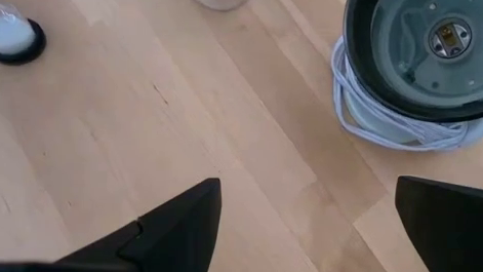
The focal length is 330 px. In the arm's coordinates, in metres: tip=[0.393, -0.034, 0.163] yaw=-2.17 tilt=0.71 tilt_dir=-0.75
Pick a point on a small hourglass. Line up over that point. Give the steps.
Small hourglass: at (10, 35)
Where the gripper would land: (268, 232)
Error right in the image: about -0.218 m
Error up in the image: about 0.150 m
Image right, in the arm's axes = (cos(yaw), sin(yaw)) = (cos(-2.17), sin(-2.17)) = (-0.564, -0.826)
Image up, in the arm's axes = (-sin(yaw), cos(yaw)) = (0.826, -0.564)
Move = error right * image right + error up * image up = -0.218 * (-0.564, -0.826) + 0.150 * (0.826, -0.564) = (0.247, 0.095) m
New position = tip + move = (0.393, -0.034) + (0.247, 0.095) = (0.640, 0.061) m
Distance to move = sqrt(0.247^2 + 0.095^2) = 0.265 m
Lined up before moving (within 0.02 m)? 0.265 >= 0.02, so no
